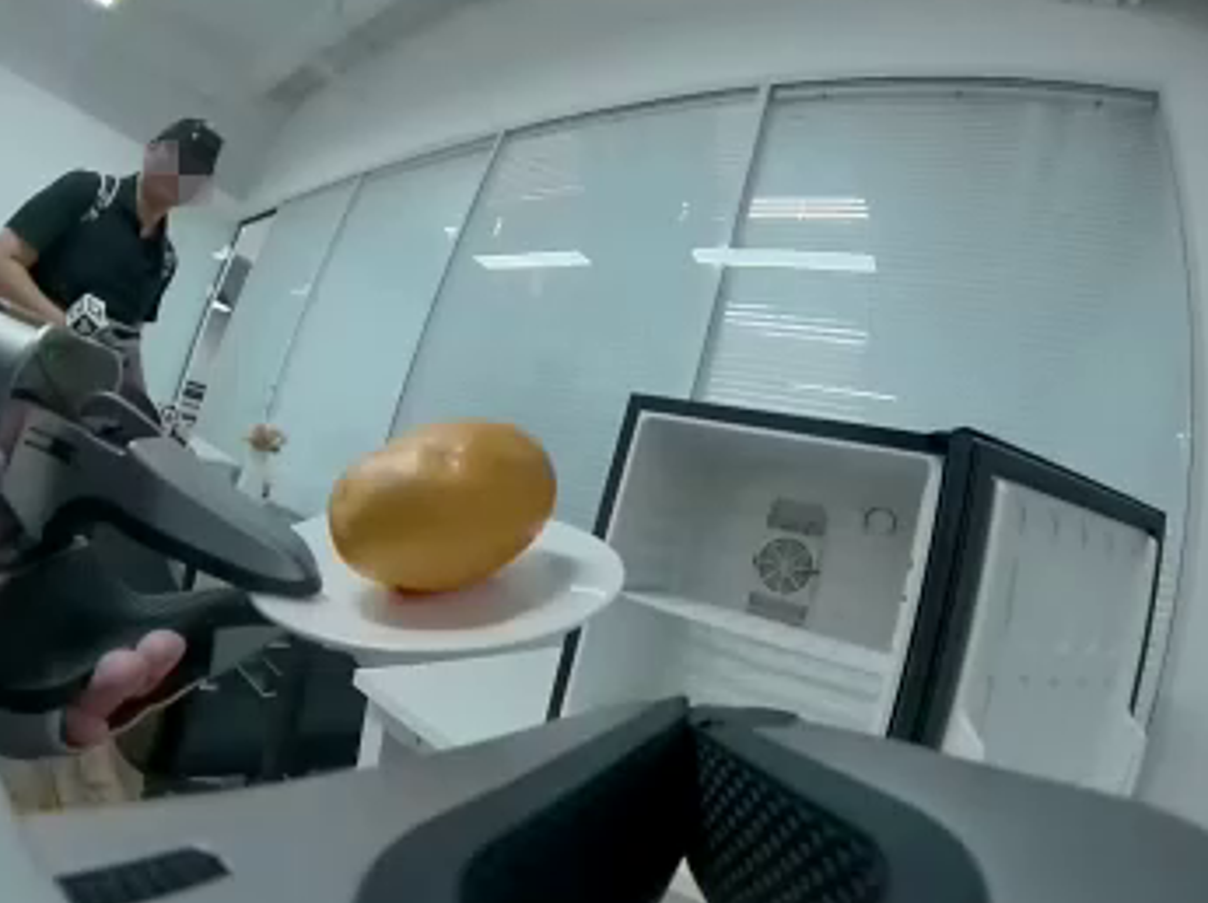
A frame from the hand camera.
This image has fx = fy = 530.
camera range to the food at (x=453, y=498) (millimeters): 170
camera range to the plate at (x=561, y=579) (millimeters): 202
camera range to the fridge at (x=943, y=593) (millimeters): 454
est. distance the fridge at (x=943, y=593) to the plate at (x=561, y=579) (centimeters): 39.2
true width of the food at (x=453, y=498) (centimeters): 8.1
